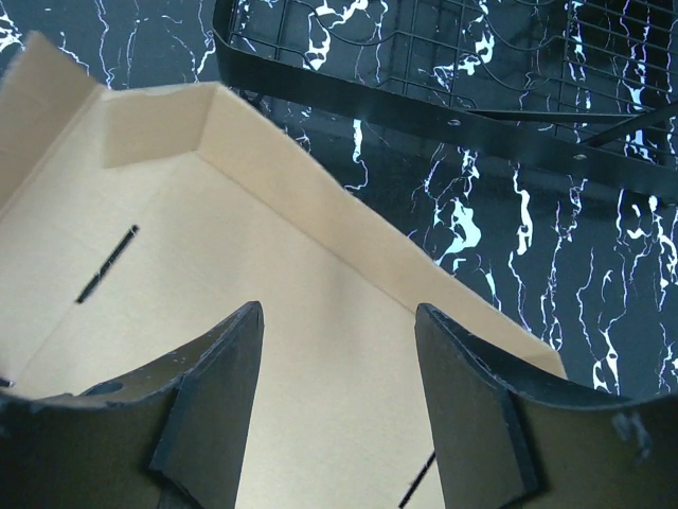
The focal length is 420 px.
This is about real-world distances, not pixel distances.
The Euclidean distance from the spot at pixel (137, 56) to the spot at pixel (271, 385) measures 0.241 m.
The spot at pixel (137, 56) is at a depth of 0.279 m.
The depth offset of the spot at pixel (541, 278) relative to the spot at pixel (95, 333) is 0.073 m.
